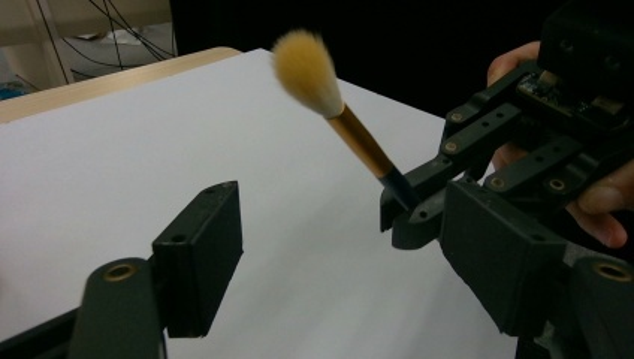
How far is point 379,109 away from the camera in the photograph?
1.605 ft

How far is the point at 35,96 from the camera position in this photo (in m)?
0.420

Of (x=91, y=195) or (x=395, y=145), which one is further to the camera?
(x=395, y=145)

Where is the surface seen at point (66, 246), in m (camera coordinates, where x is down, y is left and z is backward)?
(0.049, 0.184, -0.237)

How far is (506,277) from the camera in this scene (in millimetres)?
71

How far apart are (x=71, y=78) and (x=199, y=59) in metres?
1.276

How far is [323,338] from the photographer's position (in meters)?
0.213

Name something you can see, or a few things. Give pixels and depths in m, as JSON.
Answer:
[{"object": "brush", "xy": [329, 105], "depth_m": 0.077}]

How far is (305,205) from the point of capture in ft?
1.015

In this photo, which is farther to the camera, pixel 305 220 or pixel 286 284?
pixel 305 220

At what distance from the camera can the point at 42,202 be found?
263mm

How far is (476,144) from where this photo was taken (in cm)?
16.0

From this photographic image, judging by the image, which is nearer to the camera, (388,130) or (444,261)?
(444,261)

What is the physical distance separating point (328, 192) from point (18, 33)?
5.256 feet

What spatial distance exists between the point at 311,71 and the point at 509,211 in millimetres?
56

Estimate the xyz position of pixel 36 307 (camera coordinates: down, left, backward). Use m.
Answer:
(0.079, 0.175, -0.201)

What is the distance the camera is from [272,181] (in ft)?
1.079

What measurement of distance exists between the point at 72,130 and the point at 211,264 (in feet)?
1.188
